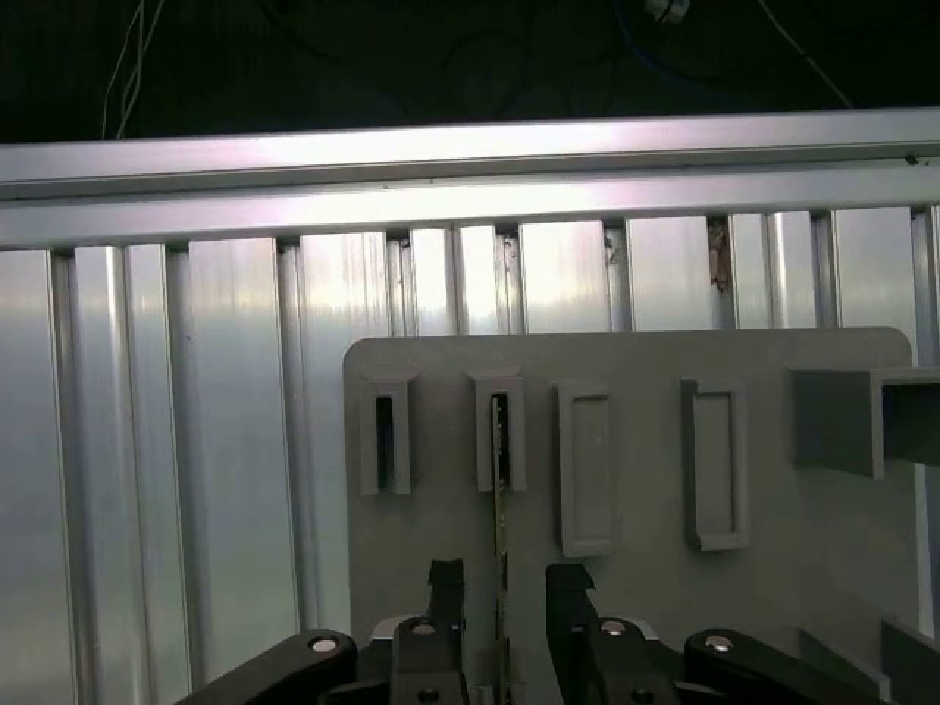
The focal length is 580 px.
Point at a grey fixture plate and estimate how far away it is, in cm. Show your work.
Pixel: (765, 547)
Edges: (349, 524), (913, 508)
Apparent size = sqrt((913 - 349)^2 + (524 - 508)^2) = 564 px
Physical size: about 20.6 cm
Distance from the camera = focal length * physical size / apparent size = 580 * 20.6 / 564 = 21.2 cm
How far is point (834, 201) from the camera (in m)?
0.218
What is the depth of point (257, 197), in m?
0.210
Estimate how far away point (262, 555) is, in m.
0.208
